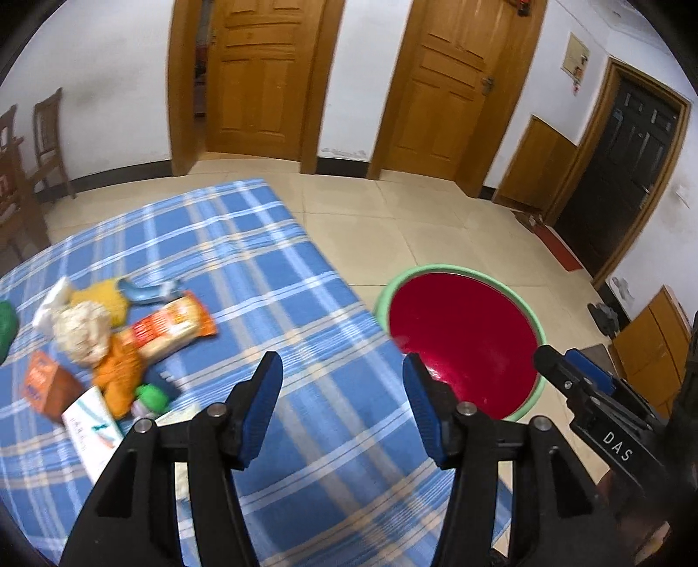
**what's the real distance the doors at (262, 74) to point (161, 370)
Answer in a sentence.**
distance from the doors at (262, 74) to point (161, 370) is roughly 188.1 centimetres

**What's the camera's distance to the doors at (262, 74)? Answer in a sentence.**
The range from the camera to the doors at (262, 74) is 128.0 centimetres.

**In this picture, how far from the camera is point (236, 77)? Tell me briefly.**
Along the camera's viewing axis, point (236, 77) is 128.1 centimetres out.

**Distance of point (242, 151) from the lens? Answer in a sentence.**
The distance from the camera to point (242, 151) comes out to 168.5 centimetres.

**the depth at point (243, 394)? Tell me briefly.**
Along the camera's viewing axis, point (243, 394) is 8.4 centimetres out.

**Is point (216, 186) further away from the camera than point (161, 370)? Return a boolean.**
true

